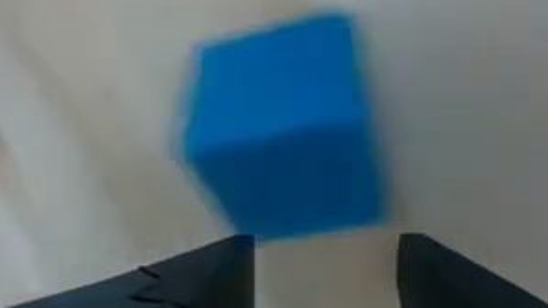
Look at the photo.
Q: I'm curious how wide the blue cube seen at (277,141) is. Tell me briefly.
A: 3 centimetres, roughly.
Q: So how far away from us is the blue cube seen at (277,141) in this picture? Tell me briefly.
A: Estimated at 9 centimetres.
